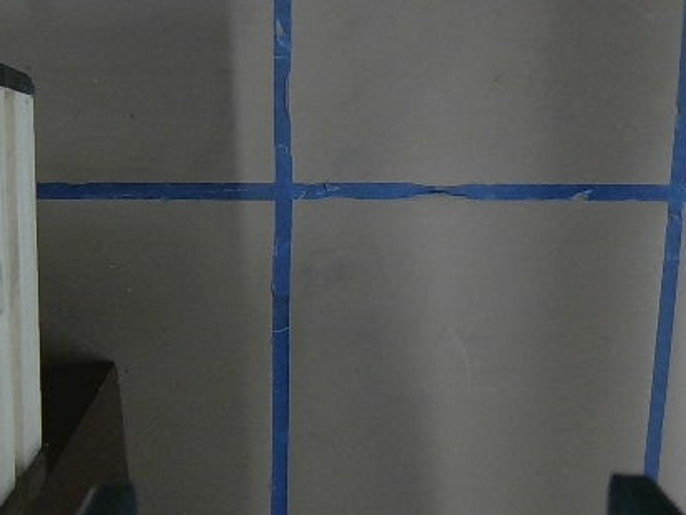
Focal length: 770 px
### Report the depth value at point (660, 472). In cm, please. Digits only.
51.3

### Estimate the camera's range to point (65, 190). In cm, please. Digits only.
43.8

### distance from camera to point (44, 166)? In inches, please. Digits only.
17.1

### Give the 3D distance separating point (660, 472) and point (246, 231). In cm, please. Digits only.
30.8

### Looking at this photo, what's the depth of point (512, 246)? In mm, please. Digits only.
471

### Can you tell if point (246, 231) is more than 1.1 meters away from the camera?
nope

